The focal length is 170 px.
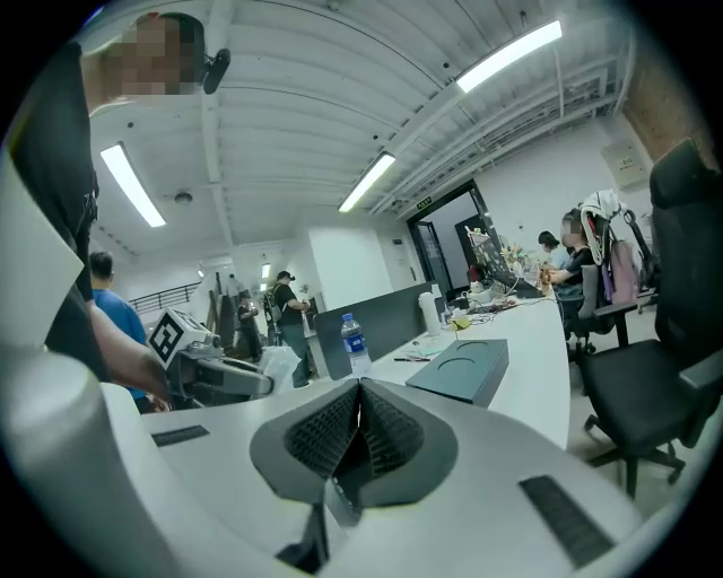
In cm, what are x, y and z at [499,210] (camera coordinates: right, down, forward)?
(246.7, -143.5, 241.0)

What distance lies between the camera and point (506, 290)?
1.021 m

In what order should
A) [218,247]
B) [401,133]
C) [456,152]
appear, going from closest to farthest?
[401,133], [456,152], [218,247]

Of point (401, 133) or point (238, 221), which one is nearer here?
point (401, 133)

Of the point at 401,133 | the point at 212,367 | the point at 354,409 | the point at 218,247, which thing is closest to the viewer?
the point at 354,409

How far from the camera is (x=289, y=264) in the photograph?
138.56 inches

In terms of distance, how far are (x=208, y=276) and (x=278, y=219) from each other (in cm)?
185.6

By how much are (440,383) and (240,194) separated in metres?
2.822

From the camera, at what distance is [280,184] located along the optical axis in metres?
2.002

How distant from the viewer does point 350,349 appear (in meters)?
0.478

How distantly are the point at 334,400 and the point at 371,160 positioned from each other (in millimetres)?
2801

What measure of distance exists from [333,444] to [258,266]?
153.35 inches

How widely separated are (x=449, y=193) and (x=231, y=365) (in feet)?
13.533

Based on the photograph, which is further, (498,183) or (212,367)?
(498,183)

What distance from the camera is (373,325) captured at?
0.649m

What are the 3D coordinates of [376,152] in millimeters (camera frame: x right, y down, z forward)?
(199, -1895, 1976)

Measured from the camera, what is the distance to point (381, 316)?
0.676m

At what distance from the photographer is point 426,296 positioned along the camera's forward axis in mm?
770

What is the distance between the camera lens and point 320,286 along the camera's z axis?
2592 mm

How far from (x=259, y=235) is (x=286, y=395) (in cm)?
369.1

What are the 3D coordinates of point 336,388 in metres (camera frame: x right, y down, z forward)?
(-0.015, 0.057, 0.091)

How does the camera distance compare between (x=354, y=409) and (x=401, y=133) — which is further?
(x=401, y=133)

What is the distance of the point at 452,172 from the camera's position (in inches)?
102.12
